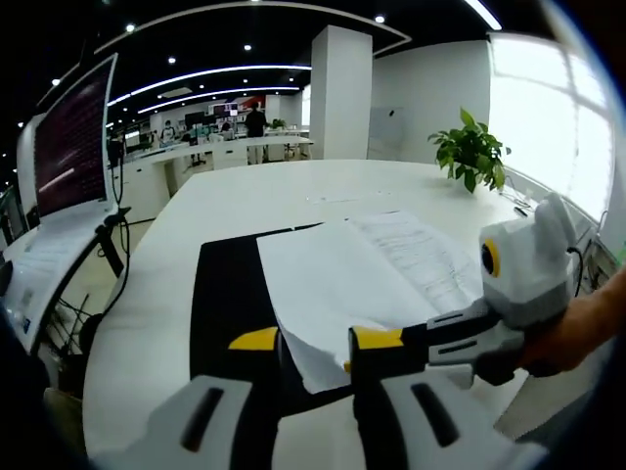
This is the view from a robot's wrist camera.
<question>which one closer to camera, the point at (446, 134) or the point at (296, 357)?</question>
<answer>the point at (296, 357)</answer>
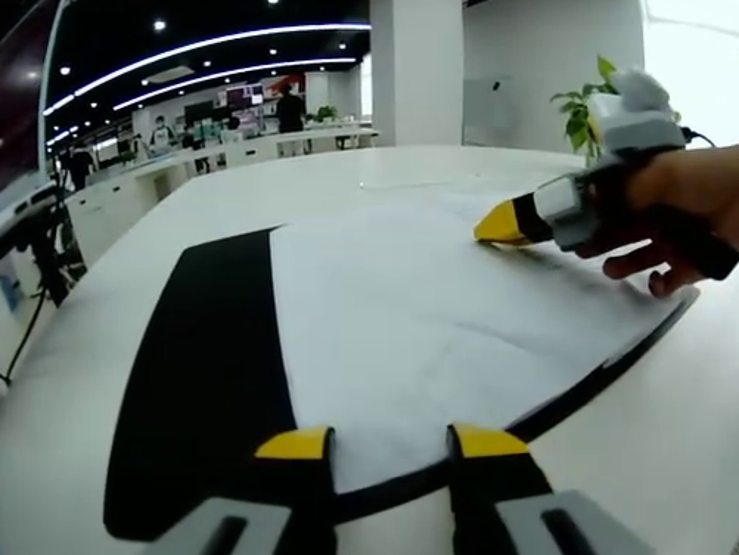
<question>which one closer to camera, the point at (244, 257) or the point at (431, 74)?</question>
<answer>the point at (244, 257)</answer>
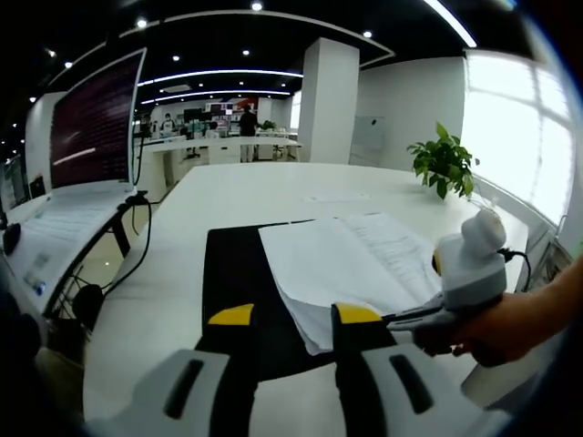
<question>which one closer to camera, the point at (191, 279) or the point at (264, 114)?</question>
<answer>the point at (191, 279)</answer>
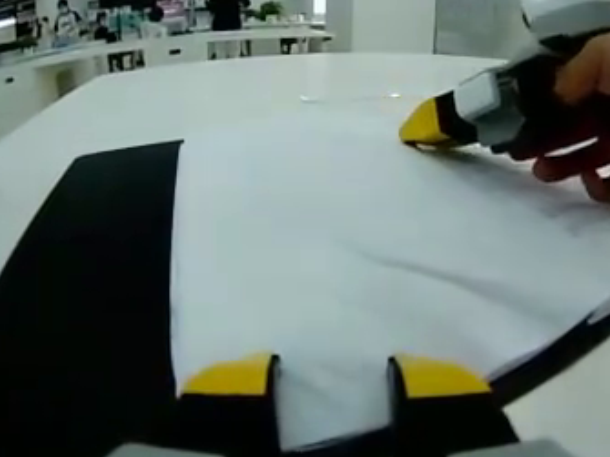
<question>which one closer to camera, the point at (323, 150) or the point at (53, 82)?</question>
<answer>the point at (323, 150)</answer>
